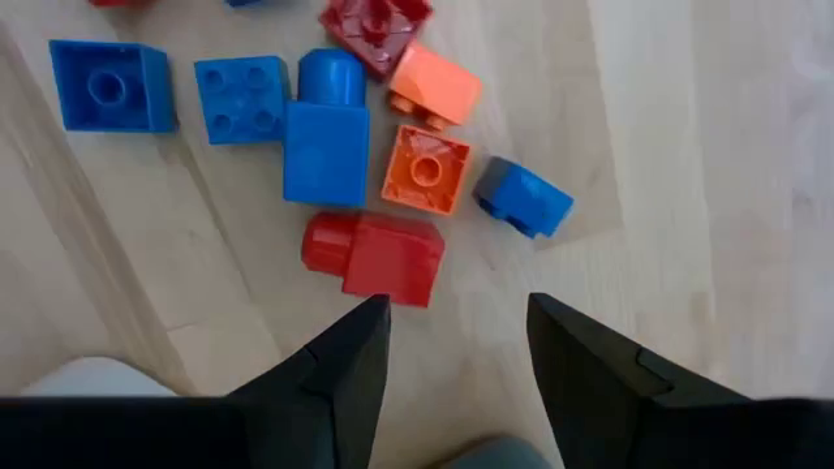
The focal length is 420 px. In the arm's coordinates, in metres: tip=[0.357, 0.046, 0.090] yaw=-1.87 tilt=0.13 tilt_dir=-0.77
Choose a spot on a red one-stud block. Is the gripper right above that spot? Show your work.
Red one-stud block: pixel (378, 249)
Going straight down, the gripper lands at: (434, 239)
Gap right in the image ~ -0.024 m
Gap up in the image ~ -0.003 m
Image right, in the arm's axes = (cos(yaw), sin(yaw)) = (cos(-1.87), sin(-1.87)) = (-0.295, -0.956)
Image up, in the arm's axes = (-sin(yaw), cos(yaw)) = (0.956, -0.295)
Move = gap right * image right + gap up * image up = -0.024 * (-0.295, -0.956) + (-0.003) * (0.956, -0.295) = (0.004, 0.024) m
New position = tip + move = (0.357, 0.046) + (0.004, 0.024) = (0.361, 0.070) m
Distance to move = sqrt(0.004**2 + 0.024**2) = 0.024 m
Lined up (within 0.02 m)? 0.024 >= 0.02, so no
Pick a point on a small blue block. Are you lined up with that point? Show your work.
Small blue block: pixel (244, 84)
Going straight down, the gripper lands at: (434, 239)
Gap right in the image ~ -0.075 m
Gap up in the image ~ 0.063 m
Image right, in the arm's axes = (cos(yaw), sin(yaw)) = (cos(-1.87), sin(-1.87)) = (-0.295, -0.956)
Image up, in the arm's axes = (-sin(yaw), cos(yaw)) = (0.956, -0.295)
Move = gap right * image right + gap up * image up = -0.075 * (-0.295, -0.956) + 0.063 * (0.956, -0.295) = (0.082, 0.053) m
New position = tip + move = (0.357, 0.046) + (0.082, 0.053) = (0.439, 0.099) m
Distance to move = sqrt(0.082**2 + 0.053**2) = 0.098 m
Lined up (within 0.02 m)? 0.098 >= 0.02, so no
